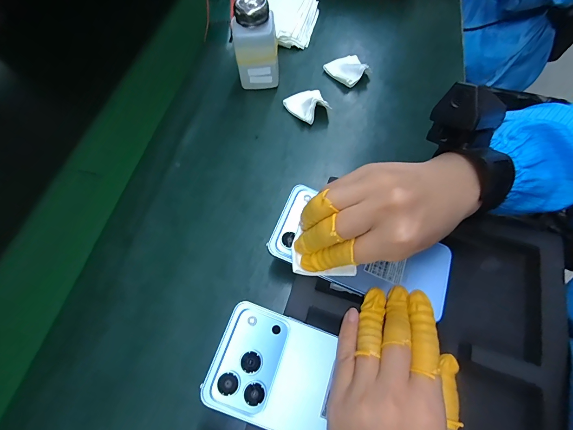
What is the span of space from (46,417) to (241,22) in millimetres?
431

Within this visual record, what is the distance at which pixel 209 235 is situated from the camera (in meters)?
0.322

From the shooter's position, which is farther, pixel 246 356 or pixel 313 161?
pixel 313 161

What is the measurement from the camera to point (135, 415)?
0.249 meters

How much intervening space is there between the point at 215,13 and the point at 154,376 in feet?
1.590

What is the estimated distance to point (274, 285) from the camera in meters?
0.294

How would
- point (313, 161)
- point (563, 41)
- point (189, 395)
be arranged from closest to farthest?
point (189, 395) → point (313, 161) → point (563, 41)

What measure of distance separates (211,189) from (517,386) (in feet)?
1.093

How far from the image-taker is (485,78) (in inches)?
26.04

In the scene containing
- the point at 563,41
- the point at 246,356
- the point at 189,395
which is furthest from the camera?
the point at 563,41

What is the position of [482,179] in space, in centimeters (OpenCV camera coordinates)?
(14.5, -2.7, 22.1)

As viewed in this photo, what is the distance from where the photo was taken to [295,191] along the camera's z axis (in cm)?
28.8

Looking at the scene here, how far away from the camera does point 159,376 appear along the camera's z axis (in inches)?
10.35

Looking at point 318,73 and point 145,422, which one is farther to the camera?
point 318,73

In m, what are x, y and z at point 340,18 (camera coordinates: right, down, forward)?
(0.086, -0.312, 0.474)

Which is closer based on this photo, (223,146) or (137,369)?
(137,369)

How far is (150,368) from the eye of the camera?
26.6cm

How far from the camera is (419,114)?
372 mm

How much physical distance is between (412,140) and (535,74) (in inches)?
23.90

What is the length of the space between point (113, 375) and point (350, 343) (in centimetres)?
21.0

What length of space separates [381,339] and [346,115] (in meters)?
0.282

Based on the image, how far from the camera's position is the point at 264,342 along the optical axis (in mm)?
232

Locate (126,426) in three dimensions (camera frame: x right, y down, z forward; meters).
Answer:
(-0.131, 0.174, 0.246)
